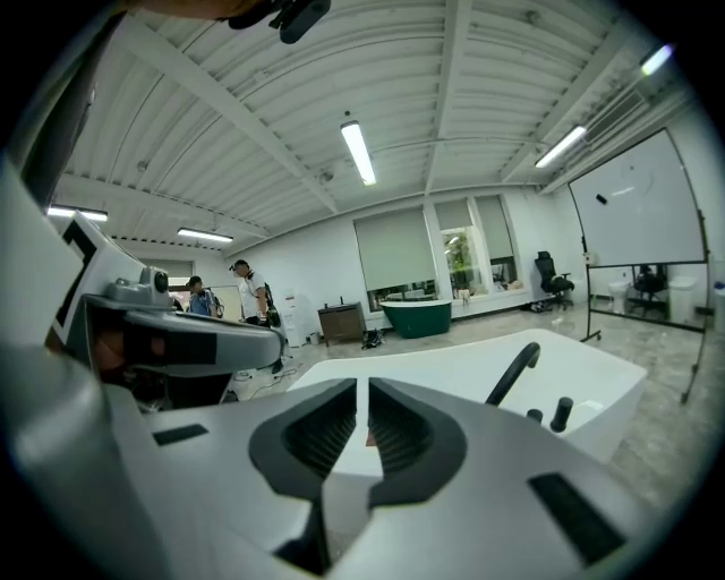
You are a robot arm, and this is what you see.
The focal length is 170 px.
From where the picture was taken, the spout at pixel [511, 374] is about 20 centimeters away.
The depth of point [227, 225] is 268 centimeters.
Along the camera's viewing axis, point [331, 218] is 366 centimeters out.
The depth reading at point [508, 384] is 20 centimeters.
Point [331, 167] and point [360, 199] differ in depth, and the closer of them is point [331, 167].
